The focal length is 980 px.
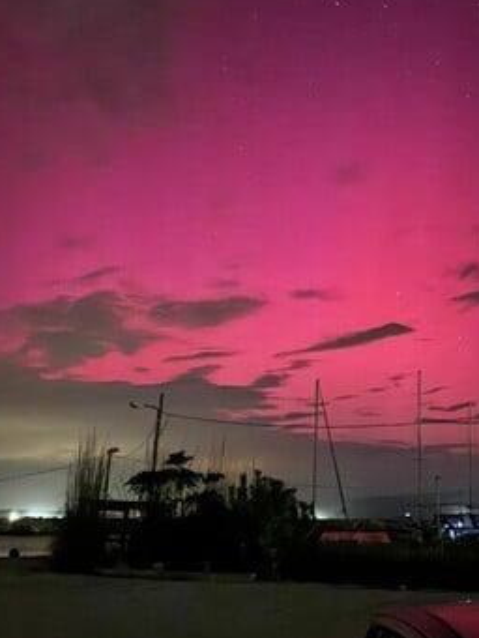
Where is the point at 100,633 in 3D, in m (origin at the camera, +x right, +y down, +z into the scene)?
(-1.51, 3.44, 11.14)

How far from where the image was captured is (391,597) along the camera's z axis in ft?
40.2

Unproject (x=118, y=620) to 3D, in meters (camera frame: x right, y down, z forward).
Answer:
(-1.36, 3.43, 11.55)

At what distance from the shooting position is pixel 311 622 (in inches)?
433

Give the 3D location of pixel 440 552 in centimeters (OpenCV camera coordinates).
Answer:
(475, 551, 2314)

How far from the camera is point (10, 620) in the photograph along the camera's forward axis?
11.6 metres

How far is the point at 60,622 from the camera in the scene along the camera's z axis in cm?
1158

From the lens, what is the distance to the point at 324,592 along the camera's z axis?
41.0ft

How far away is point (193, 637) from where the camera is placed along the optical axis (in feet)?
36.0

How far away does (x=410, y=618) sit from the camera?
2929 mm

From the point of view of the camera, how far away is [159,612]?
38.6 feet

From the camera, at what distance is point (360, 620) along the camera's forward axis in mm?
10905
